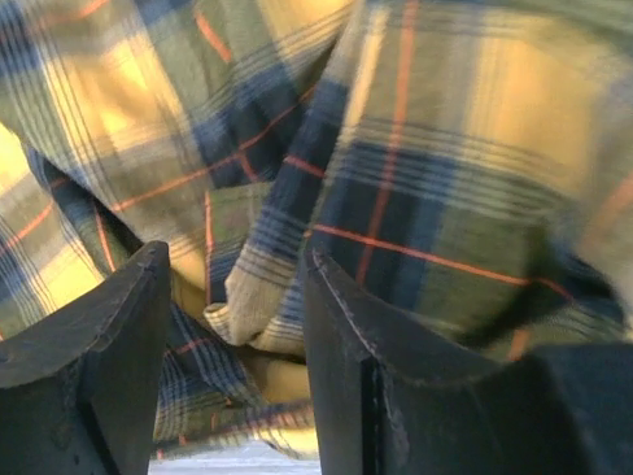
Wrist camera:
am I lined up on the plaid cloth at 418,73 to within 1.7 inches no
